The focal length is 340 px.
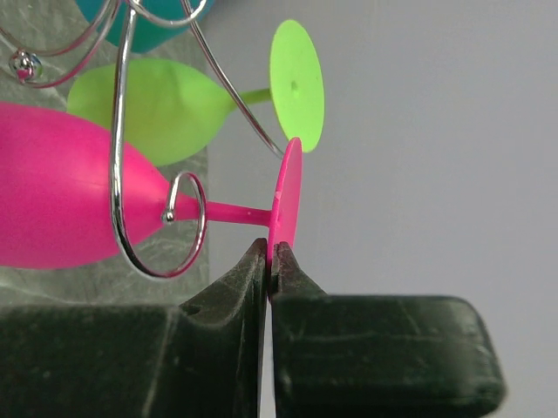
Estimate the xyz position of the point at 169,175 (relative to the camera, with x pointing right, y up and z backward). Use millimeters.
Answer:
(-191, 51, -564)

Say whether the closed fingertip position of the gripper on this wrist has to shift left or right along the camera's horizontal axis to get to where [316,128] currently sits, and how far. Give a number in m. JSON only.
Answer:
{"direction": "right", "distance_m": 0.024}

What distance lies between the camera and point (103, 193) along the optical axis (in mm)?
141

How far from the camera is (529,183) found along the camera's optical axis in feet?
1.330

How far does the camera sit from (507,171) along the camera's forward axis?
1.360 feet

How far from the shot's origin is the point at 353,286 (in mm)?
535

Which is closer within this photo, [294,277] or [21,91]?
[294,277]

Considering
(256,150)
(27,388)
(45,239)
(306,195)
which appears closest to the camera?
(27,388)

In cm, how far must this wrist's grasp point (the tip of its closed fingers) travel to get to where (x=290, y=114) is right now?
8.6

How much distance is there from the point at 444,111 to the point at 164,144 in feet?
1.187

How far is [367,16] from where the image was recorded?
0.469 m

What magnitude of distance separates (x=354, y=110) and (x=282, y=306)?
0.497 m

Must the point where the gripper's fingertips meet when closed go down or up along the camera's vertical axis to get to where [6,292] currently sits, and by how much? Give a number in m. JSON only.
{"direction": "down", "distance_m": 0.078}

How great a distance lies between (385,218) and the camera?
1.628 ft

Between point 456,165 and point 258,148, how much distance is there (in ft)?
1.017

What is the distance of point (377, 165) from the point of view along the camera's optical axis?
0.493 meters

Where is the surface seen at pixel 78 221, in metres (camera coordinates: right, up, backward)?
(-0.085, -0.006, -0.139)

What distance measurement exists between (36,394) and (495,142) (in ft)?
1.598

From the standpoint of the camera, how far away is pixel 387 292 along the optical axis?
0.508 meters

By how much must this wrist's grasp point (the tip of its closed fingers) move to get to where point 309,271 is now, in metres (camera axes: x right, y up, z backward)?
(0.042, -0.091, -0.422)

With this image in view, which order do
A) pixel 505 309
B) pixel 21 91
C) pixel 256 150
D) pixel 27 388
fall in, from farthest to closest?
pixel 256 150, pixel 505 309, pixel 21 91, pixel 27 388

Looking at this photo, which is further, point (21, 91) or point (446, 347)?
point (21, 91)

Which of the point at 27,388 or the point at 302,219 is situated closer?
the point at 27,388

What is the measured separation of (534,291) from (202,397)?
49.5cm

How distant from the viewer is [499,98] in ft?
1.340

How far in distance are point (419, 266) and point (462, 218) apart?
89 millimetres

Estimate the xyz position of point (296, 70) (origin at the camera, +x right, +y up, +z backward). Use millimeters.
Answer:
(6, 81, -204)
